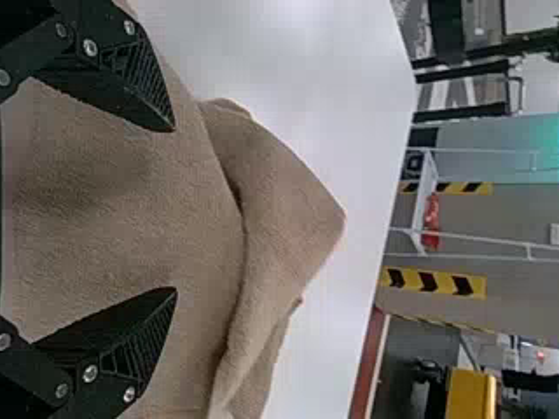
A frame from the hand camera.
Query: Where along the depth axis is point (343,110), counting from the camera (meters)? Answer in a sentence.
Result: The camera sees point (343,110) at a depth of 0.525 meters.
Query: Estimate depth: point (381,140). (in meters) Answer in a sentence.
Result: In this image, the depth of point (381,140) is roughly 0.635 meters.
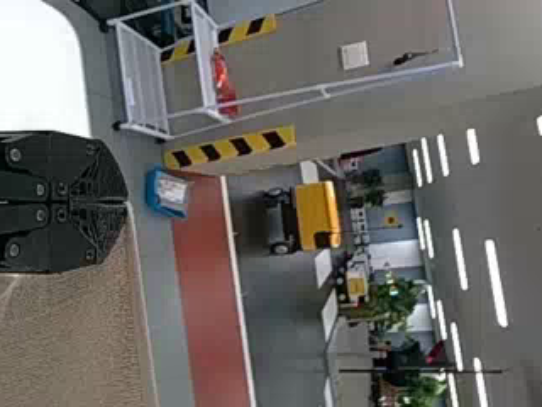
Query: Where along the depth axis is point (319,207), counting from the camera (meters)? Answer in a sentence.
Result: The camera sees point (319,207) at a depth of 3.953 meters.
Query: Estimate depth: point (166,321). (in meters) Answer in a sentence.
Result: In this image, the depth of point (166,321) is roughly 1.979 meters.
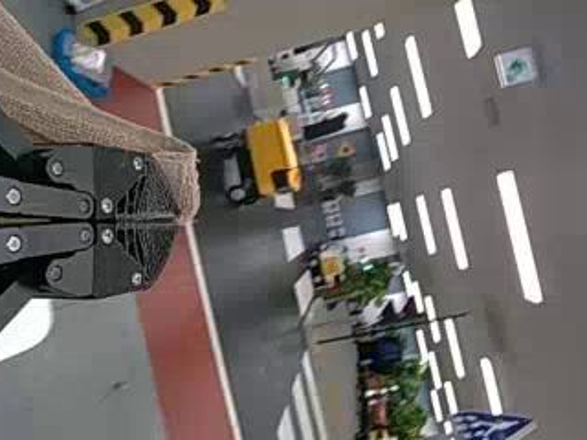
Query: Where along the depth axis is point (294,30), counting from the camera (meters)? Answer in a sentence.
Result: The camera sees point (294,30) at a depth of 2.483 meters.
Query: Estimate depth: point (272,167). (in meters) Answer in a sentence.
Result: In this image, the depth of point (272,167) is roughly 4.030 meters.
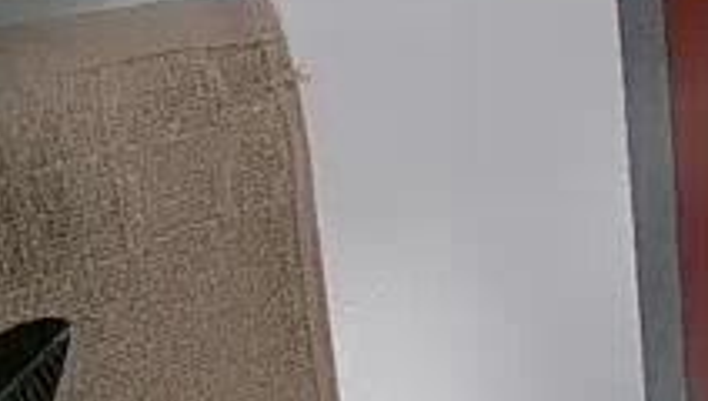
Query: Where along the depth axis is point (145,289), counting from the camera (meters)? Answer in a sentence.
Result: The camera sees point (145,289) at a depth of 0.223 meters.
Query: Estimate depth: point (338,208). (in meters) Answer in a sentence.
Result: In this image, the depth of point (338,208) is roughly 0.273 meters.
